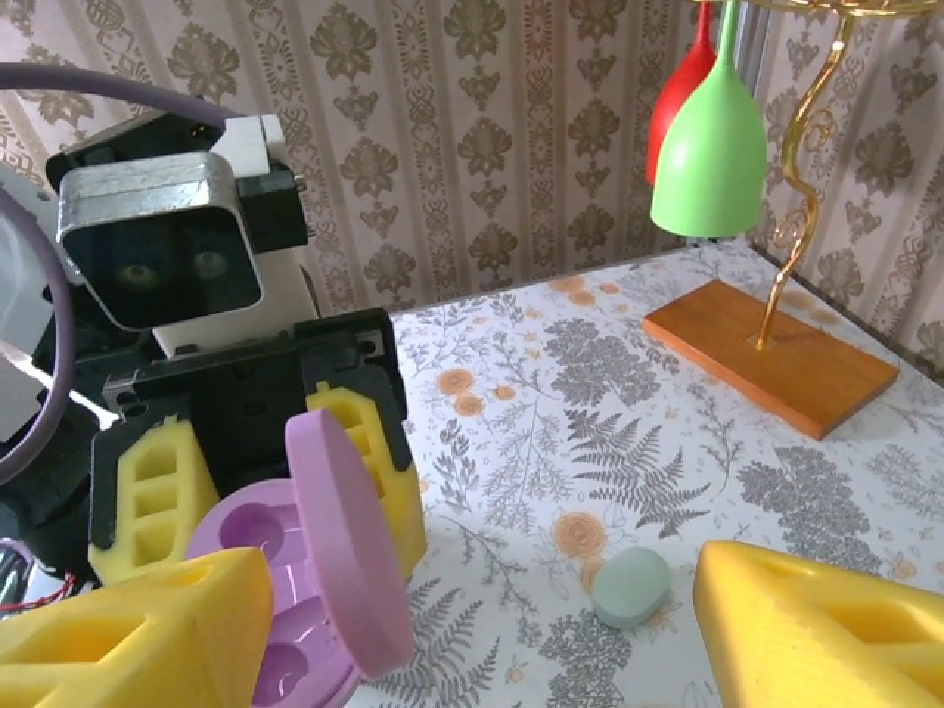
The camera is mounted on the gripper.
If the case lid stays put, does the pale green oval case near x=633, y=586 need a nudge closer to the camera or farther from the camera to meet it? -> closer
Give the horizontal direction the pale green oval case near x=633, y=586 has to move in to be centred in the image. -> left
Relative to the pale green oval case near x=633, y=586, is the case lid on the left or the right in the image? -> left
